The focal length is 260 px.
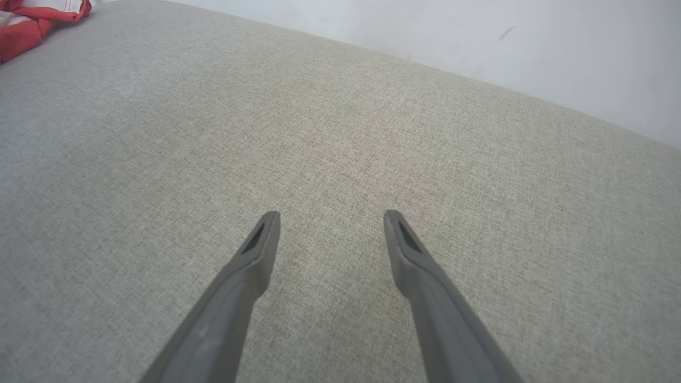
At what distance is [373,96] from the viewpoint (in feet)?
0.661

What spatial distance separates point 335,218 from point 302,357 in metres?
0.061

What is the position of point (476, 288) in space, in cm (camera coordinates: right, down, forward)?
(6.0, 4.4, 11.3)

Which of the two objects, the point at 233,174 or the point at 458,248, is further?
the point at 233,174

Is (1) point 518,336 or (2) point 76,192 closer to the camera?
(1) point 518,336

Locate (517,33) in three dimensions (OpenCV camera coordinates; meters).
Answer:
(0.216, -0.191, 0.311)

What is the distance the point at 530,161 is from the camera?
0.164 metres

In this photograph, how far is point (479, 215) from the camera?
0.136 meters

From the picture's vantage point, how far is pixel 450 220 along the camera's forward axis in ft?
0.439

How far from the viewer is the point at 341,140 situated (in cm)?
16.7

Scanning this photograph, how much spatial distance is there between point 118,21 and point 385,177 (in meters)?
0.384

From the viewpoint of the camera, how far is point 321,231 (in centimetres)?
12.8

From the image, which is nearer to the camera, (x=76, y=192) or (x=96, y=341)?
(x=96, y=341)

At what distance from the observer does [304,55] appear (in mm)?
241

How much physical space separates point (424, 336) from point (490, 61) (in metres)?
0.392

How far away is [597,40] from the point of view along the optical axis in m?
0.275

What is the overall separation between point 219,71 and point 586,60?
0.401m

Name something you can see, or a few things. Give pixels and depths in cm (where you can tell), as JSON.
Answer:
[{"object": "garment", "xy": [26, 21]}, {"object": "pale wall", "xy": [478, 36], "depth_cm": 33.3}]
